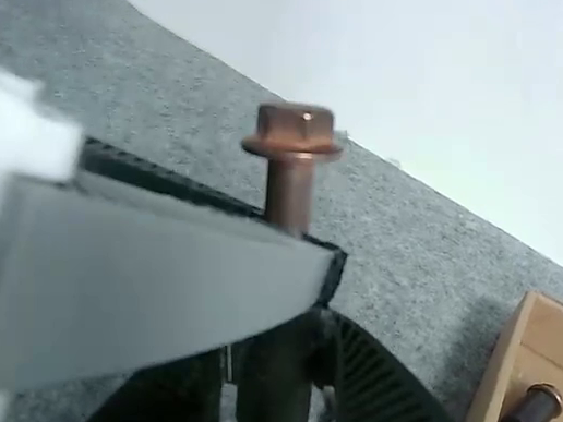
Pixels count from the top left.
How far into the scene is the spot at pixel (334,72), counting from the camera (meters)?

0.508 m.

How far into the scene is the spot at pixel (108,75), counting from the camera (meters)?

0.472 m.

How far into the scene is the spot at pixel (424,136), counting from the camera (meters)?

0.472 m.

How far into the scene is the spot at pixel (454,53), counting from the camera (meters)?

0.432 m.

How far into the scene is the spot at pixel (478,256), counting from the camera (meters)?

0.404 m.

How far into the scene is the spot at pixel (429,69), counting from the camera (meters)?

0.450 m.

